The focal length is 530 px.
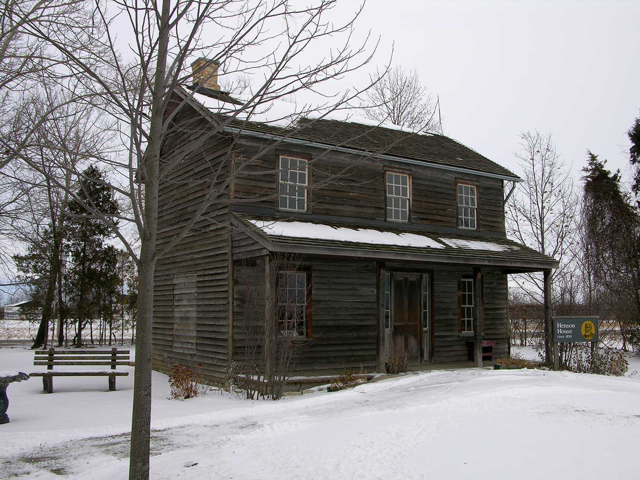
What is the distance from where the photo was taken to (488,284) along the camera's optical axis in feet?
57.2

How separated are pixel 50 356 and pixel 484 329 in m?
12.5

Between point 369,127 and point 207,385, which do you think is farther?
point 369,127

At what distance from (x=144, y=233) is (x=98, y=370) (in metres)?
10.3

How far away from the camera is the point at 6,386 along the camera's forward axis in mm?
8984

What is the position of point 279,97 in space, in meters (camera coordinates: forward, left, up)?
(5.32, 0.40, 1.43)

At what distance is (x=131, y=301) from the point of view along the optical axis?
1187 inches

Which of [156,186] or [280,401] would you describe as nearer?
[156,186]

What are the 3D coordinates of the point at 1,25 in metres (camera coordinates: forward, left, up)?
(7.64, 4.57, 3.08)

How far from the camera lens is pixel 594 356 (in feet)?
45.0

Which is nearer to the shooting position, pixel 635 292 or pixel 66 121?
pixel 66 121

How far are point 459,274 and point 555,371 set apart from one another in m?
4.61

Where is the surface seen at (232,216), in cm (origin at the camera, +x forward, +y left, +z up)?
(1283, 211, 58)

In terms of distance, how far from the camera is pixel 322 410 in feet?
31.4

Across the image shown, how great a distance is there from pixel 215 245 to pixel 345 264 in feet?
11.4

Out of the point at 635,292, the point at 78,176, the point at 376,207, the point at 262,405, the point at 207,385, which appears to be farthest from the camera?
the point at 635,292

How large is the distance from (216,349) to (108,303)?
1817cm

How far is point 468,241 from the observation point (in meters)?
16.7

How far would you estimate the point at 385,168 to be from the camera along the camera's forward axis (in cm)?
1583

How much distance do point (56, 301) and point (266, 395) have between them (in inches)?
788

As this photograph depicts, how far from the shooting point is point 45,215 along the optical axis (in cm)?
1353

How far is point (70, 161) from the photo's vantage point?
18.9 ft

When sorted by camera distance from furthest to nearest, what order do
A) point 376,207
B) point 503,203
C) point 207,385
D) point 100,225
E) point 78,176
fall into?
1. point 100,225
2. point 503,203
3. point 376,207
4. point 207,385
5. point 78,176
